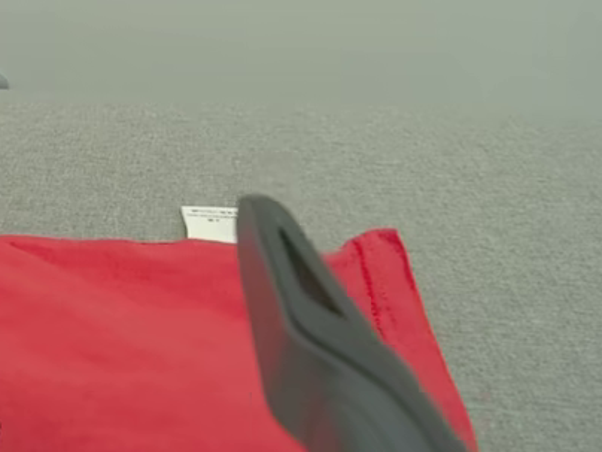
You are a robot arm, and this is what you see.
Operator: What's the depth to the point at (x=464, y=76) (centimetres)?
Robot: 82.6 cm.
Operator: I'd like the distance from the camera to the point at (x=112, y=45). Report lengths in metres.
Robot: 0.734 m.
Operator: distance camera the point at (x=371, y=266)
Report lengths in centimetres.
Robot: 30.3 cm.
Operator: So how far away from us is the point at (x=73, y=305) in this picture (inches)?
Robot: 8.8 in.
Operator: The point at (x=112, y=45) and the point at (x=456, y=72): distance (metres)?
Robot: 0.351 m.
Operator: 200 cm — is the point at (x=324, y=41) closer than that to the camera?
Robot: Yes.
